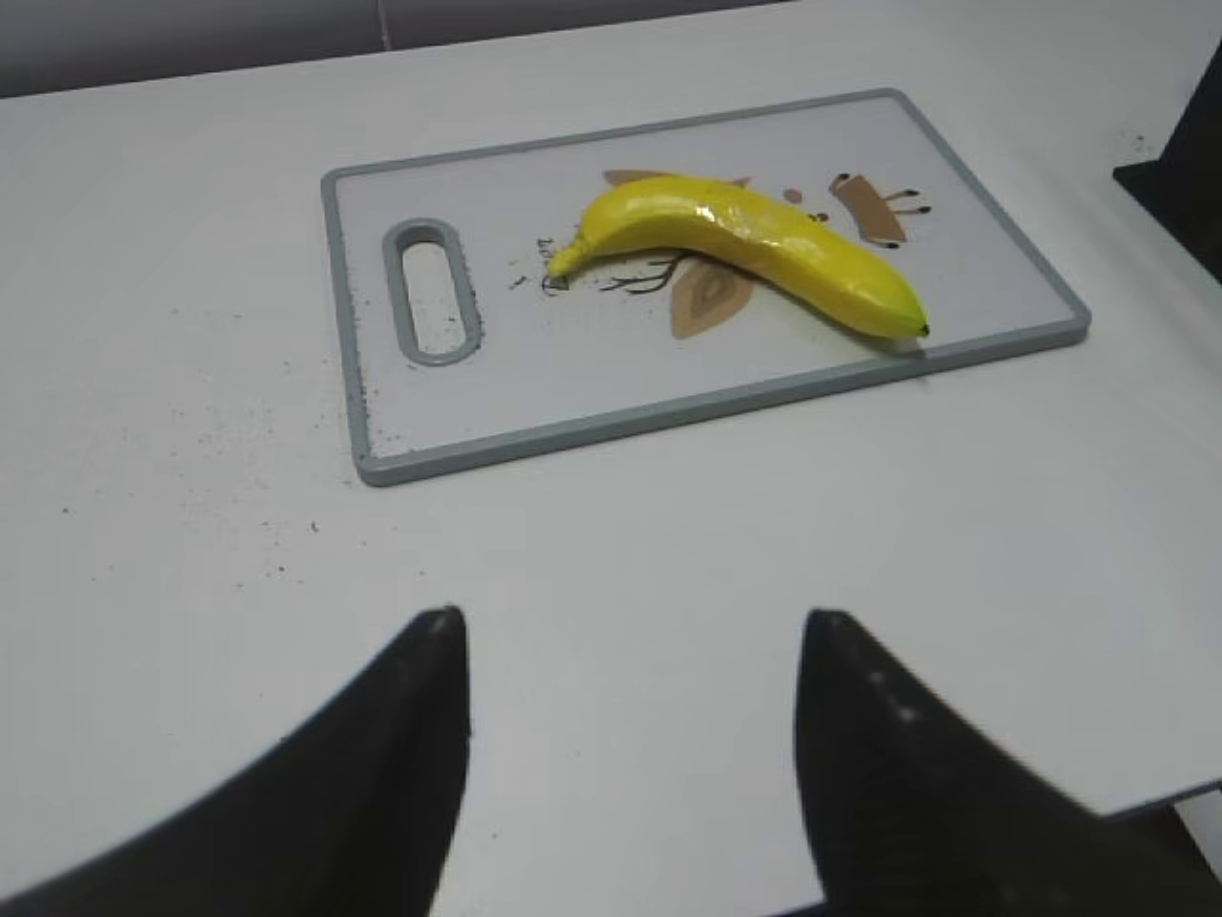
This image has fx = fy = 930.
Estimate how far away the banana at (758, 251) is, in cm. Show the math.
Actual span ~ 15.5 cm
Endpoints: (582, 219), (902, 277)
Span in the image = sqrt((902 - 582)**2 + (277 - 219)**2) = 325 px
Distance from the camera = focal length * actual span / span in the image = 930 * 15.5 / 325 = 44.4 cm
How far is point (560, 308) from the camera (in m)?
0.46
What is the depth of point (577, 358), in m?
0.43
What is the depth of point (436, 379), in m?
0.43
